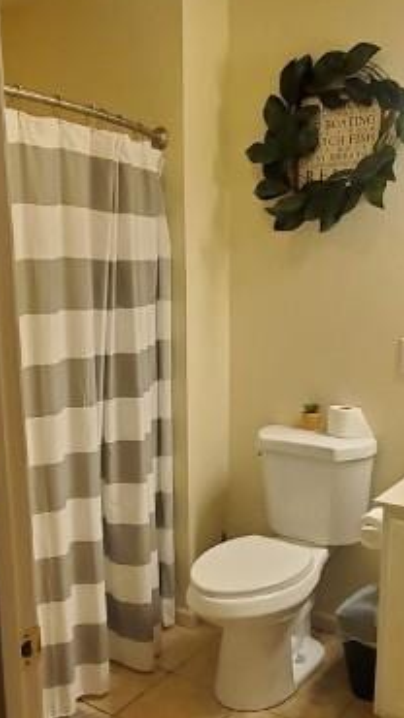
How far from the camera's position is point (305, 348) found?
2432 mm

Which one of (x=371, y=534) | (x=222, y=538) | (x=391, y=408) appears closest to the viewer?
(x=371, y=534)

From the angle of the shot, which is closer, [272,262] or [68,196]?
[68,196]

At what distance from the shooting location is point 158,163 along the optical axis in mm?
2302

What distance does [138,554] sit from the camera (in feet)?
7.34

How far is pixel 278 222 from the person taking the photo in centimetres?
237

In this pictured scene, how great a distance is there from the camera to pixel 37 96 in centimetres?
187

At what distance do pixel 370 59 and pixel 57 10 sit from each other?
1183mm

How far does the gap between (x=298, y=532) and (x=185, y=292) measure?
929 mm

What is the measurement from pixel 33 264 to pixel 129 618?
1.24 metres

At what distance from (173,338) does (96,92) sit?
3.12ft

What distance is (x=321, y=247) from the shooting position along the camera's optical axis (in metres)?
2.36

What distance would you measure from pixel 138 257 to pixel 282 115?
682 mm

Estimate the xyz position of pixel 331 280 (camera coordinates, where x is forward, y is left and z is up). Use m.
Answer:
(2.36, -0.45, 0.27)

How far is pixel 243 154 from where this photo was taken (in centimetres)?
250

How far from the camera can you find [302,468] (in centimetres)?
224

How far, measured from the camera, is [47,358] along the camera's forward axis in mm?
1914

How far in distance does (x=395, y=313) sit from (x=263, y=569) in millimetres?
940

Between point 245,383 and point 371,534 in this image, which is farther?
point 245,383

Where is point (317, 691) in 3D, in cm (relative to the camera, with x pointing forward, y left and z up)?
(214, -38, -110)

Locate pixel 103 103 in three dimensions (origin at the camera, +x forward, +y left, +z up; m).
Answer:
(2.53, 0.36, 0.92)

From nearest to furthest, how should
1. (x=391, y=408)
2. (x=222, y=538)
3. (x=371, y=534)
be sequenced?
(x=371, y=534)
(x=391, y=408)
(x=222, y=538)
